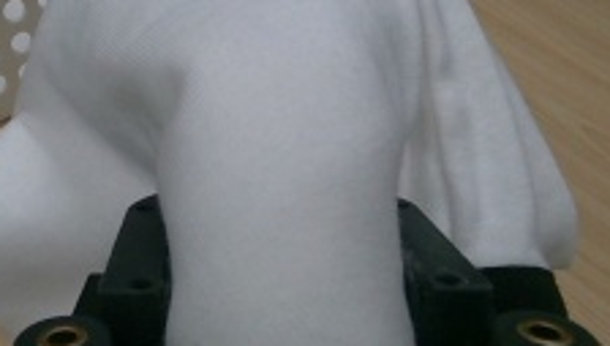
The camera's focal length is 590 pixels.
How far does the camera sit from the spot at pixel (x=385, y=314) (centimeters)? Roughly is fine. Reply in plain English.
The camera sees the spot at pixel (x=385, y=314) at a depth of 7cm.
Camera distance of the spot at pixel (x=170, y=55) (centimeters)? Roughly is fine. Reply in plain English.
The spot at pixel (x=170, y=55) sits 8cm from the camera.
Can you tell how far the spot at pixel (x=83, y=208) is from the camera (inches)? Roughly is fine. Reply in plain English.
The camera sees the spot at pixel (x=83, y=208) at a depth of 4in.
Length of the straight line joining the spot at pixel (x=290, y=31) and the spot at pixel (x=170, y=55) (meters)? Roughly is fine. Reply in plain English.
Taking depth into account, the spot at pixel (x=290, y=31) and the spot at pixel (x=170, y=55) are 0.02m apart.
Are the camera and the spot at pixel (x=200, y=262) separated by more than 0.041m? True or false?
True.
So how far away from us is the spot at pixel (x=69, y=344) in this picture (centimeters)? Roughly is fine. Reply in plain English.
In camera coordinates, the spot at pixel (x=69, y=344) has a depth of 7cm.
